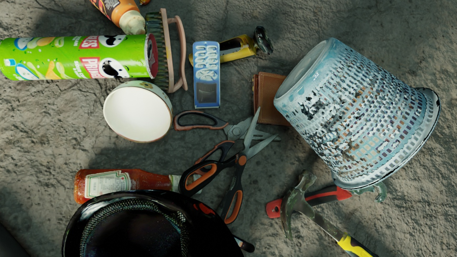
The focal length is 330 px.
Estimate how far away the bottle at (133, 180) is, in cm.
55.6
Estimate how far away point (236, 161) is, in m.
0.575
